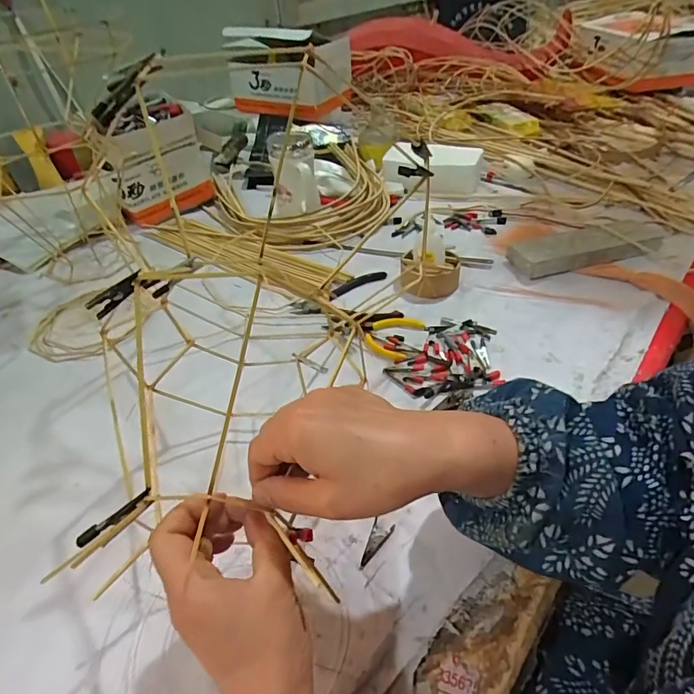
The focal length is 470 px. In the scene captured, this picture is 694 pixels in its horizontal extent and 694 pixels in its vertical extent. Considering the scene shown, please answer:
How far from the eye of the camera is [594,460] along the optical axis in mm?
272

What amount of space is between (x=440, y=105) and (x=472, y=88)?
85 mm

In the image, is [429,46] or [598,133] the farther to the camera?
[429,46]

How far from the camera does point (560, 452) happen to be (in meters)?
0.261

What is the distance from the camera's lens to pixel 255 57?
1086 mm

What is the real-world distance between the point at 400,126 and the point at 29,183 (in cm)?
80.4

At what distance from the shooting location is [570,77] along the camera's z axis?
1049mm

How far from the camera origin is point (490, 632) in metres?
0.332

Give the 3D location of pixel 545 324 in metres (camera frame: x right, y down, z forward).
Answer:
(0.252, -0.029, 0.585)

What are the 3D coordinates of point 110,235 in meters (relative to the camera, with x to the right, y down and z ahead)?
(-0.410, -0.193, 0.819)

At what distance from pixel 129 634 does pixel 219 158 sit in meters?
0.937

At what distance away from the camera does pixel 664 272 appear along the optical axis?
25.26 inches

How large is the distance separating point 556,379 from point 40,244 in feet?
2.654

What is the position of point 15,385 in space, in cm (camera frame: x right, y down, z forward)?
(-39.6, 4.6, 56.4)

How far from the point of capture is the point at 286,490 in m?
0.268

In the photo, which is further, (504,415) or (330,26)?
(330,26)

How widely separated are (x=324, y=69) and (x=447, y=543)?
1.137 meters

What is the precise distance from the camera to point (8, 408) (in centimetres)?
53.7

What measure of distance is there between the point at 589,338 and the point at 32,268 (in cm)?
83.9

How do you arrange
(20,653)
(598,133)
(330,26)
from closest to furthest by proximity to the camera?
(20,653) → (598,133) → (330,26)

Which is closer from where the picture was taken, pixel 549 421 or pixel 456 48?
pixel 549 421

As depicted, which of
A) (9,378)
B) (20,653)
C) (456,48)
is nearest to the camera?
(20,653)

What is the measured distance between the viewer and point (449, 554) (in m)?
0.368
